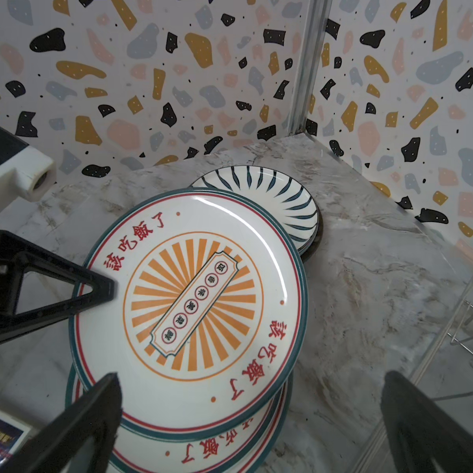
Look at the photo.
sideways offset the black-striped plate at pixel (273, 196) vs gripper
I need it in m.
Right by 0.038 metres.
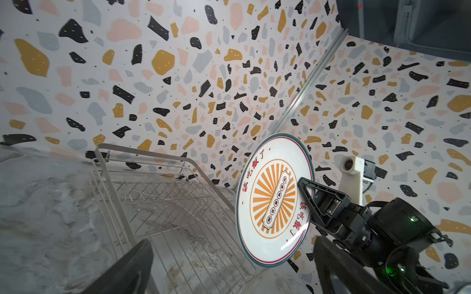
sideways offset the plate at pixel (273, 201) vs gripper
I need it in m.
Right by 0.065 metres.
